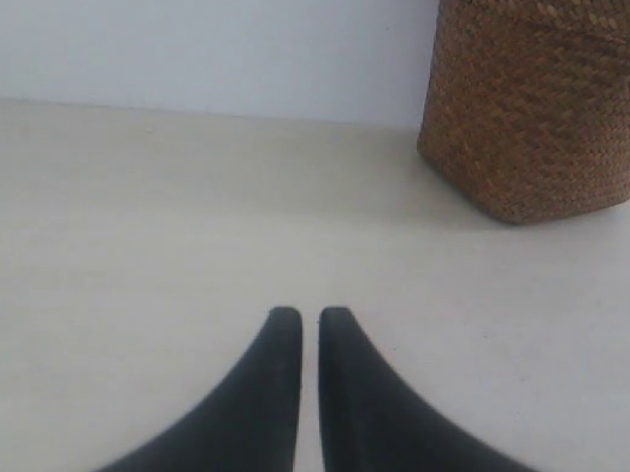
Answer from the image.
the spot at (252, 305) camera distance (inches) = 15.9
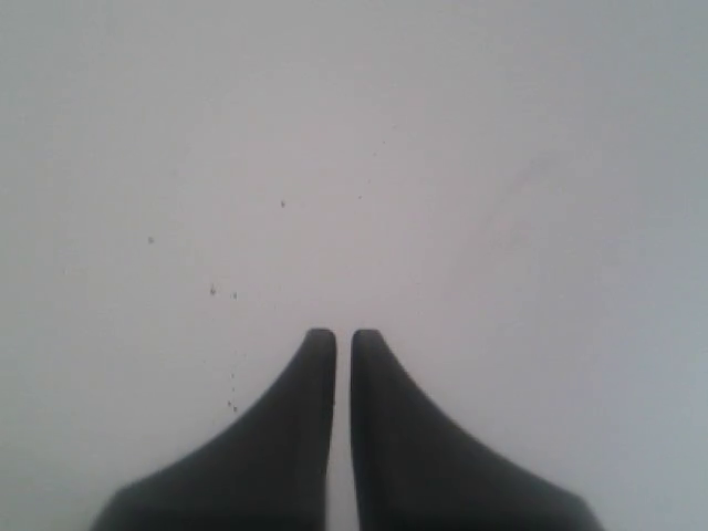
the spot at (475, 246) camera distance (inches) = 24.2
